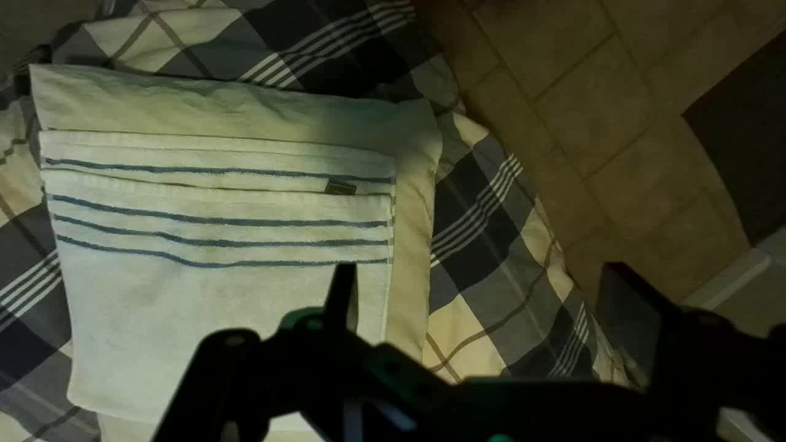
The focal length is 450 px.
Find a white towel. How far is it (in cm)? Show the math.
Pixel: (194, 258)
Edges: (63, 275), (389, 286)
Size in pixels = √((389 - 63)² + (286 - 275)²) = 326 px
Physical size ≈ 37.6 cm
Depth = focal length × physical size / size in pixels = 450 × 37.6 / 326 = 51.9 cm
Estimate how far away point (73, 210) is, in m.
0.49
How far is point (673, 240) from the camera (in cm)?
148.7
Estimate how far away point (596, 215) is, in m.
1.42
